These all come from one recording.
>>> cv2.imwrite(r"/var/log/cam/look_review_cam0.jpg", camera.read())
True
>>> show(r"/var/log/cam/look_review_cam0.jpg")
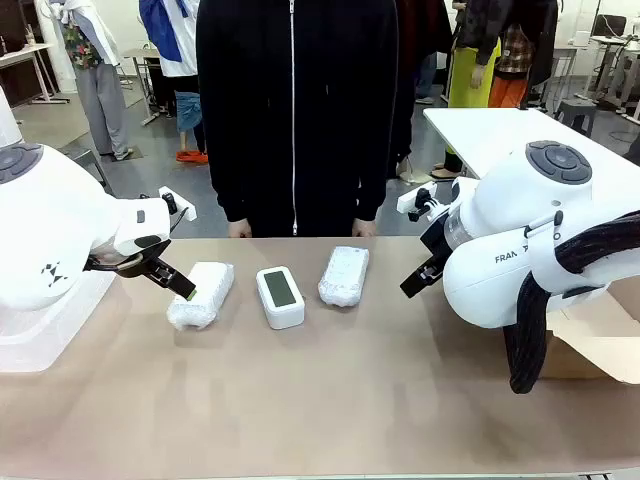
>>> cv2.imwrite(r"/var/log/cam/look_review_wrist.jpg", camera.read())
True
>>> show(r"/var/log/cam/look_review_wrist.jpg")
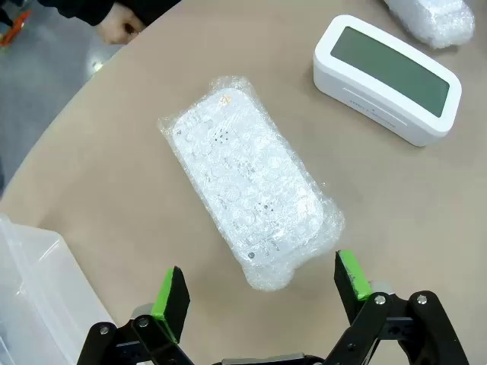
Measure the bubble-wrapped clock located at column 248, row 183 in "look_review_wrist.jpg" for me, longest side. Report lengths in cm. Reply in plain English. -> around 15.1 cm
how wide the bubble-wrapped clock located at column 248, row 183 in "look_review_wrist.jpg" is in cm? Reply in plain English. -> Looks like 7.6 cm.
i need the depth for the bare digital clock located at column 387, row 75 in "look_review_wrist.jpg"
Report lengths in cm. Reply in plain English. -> The camera is 19.5 cm from the bare digital clock located at column 387, row 75 in "look_review_wrist.jpg".
